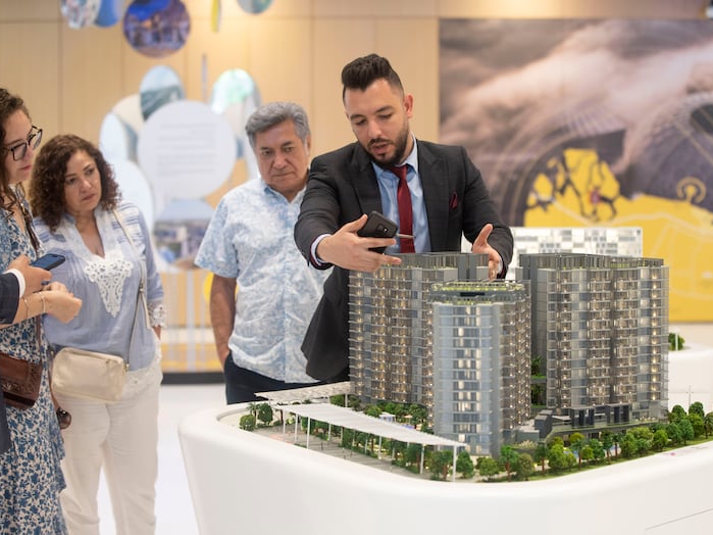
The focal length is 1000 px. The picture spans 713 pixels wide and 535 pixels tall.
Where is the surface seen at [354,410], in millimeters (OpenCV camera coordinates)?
(-5, 336, 2344)

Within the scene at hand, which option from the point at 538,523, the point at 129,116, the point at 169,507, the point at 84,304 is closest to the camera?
the point at 538,523

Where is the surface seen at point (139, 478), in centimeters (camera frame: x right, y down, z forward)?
(-78, 76, 359)

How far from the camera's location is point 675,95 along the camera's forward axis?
10.6m

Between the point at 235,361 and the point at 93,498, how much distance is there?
0.69 metres

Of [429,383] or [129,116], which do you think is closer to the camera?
[429,383]

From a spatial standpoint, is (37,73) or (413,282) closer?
(413,282)

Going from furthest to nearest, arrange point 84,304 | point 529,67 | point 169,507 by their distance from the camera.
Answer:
1. point 529,67
2. point 169,507
3. point 84,304

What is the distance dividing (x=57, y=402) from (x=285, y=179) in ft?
3.71

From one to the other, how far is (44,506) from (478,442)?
1356mm

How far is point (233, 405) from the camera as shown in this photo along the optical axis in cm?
250

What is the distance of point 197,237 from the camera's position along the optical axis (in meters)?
7.94

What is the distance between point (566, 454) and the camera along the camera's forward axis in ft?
6.19

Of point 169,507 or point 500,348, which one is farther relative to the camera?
point 169,507

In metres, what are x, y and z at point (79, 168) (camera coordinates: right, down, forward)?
(-0.99, -0.35, 3.55)

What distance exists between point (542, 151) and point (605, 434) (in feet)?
28.5

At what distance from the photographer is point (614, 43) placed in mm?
10468

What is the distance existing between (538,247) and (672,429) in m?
3.09

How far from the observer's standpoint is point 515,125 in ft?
34.3

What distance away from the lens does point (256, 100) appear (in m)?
8.33

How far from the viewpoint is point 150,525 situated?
144 inches

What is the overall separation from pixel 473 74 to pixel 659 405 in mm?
8373

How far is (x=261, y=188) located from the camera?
380 cm
